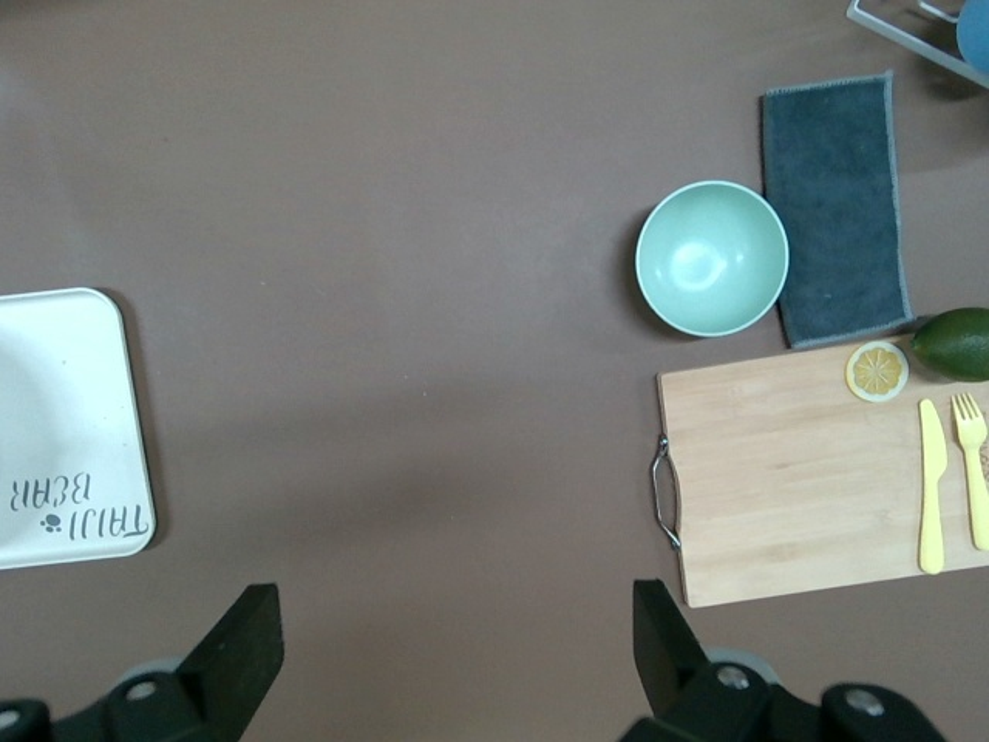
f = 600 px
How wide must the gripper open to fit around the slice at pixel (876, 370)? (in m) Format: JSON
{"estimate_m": 0.059}

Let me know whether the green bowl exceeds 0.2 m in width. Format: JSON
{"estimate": false}

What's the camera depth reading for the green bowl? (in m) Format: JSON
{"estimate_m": 0.560}

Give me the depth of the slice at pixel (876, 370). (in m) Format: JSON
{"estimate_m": 0.566}

